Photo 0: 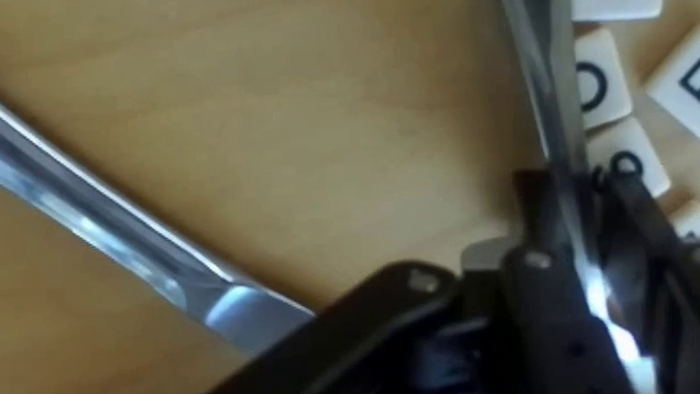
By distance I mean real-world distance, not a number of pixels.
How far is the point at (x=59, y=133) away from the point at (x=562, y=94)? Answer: Approx. 0.101 m.
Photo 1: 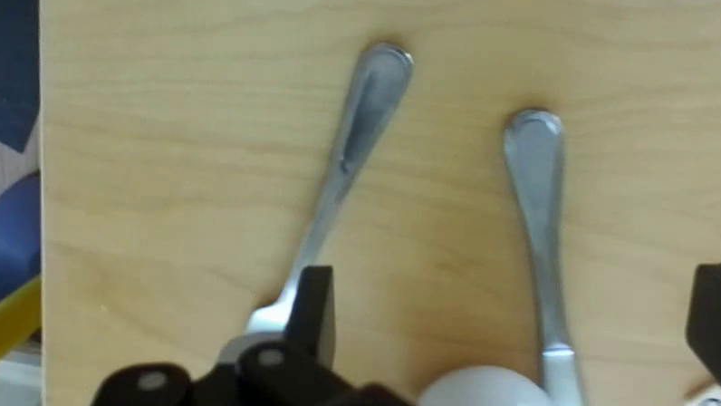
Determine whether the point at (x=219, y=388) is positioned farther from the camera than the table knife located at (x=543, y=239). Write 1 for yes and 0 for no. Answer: 0
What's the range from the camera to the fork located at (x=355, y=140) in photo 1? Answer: Approx. 0.302 m.
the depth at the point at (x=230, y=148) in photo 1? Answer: Approx. 0.311 m.
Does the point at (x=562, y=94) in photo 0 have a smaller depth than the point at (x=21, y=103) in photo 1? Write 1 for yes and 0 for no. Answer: 1
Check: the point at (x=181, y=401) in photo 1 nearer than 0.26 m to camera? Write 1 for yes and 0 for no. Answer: 1
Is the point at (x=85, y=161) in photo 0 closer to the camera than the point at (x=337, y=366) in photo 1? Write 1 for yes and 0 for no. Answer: 1
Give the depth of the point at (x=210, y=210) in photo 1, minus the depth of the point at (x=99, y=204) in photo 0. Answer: 0.152 m.
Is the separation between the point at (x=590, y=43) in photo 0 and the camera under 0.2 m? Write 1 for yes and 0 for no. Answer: 1
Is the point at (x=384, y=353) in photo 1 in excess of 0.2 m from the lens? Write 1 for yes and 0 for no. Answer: 1
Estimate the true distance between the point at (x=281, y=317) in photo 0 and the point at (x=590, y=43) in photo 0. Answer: Approx. 0.088 m.
